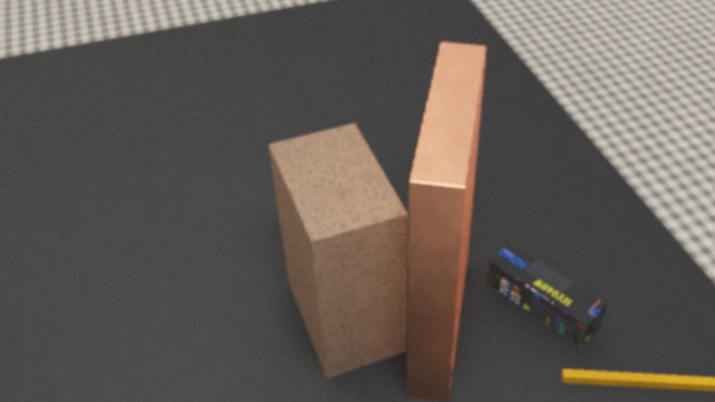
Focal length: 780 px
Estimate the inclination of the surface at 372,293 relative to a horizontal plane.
About 90 deg
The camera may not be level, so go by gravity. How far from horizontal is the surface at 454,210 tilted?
About 90 deg
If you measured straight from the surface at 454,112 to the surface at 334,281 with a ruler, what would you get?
About 166 mm
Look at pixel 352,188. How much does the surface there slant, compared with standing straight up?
About 90 deg
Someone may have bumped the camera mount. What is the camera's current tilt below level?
About 44 deg
